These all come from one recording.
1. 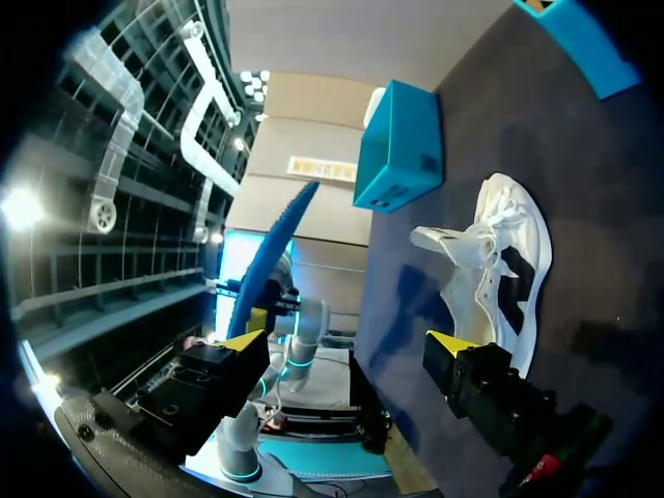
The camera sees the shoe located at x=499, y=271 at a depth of 19.1 cm.
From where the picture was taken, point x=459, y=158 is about 39.3 cm away.
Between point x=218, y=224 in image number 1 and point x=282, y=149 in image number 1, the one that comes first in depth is point x=282, y=149 in image number 1.
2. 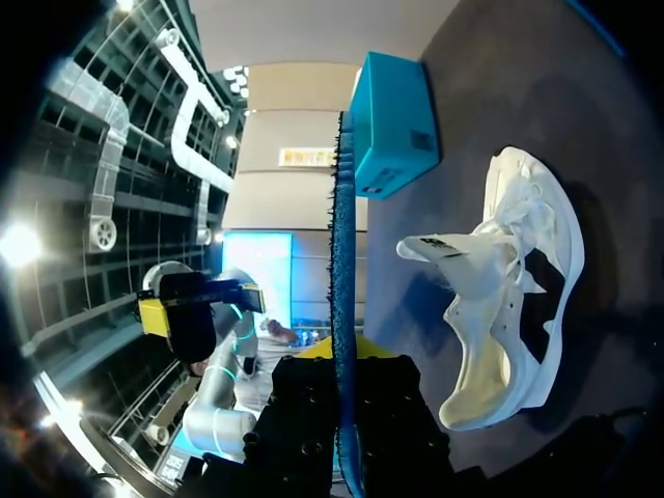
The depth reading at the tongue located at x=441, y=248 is 12.5 cm.
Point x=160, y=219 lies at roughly 349.2 cm from the camera.
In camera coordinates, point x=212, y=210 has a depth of 538.2 cm.
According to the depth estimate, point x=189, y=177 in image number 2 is 420.4 cm from the camera.
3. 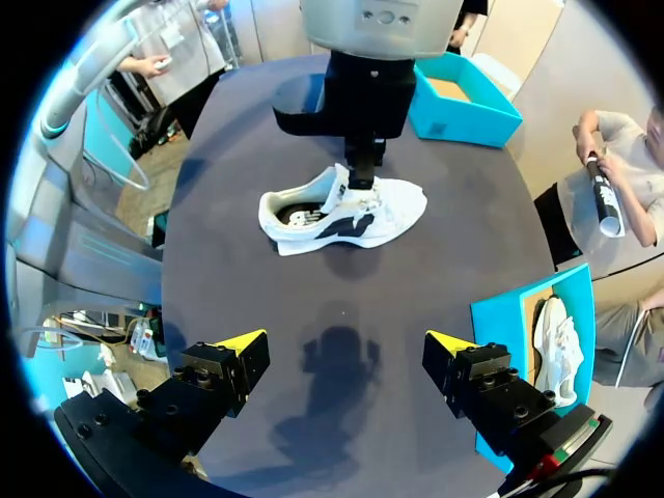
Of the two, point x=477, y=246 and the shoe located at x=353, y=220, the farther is point x=477, y=246.
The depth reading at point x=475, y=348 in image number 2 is 17.8 cm.
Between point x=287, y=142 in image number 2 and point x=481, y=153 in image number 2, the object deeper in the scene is point x=287, y=142 in image number 2.
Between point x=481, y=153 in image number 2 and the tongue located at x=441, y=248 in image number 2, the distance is 24.7 cm.
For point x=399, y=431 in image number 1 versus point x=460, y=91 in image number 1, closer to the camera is point x=460, y=91 in image number 1.
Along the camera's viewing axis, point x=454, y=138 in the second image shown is 31.7 cm out.
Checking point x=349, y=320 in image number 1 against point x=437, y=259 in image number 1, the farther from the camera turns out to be point x=349, y=320 in image number 1.
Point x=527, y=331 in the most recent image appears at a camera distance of 34.9 cm.
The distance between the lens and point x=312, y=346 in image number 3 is 34.5 cm.
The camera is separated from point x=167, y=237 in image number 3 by 38.5 cm.
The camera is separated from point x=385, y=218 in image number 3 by 35.4 cm.
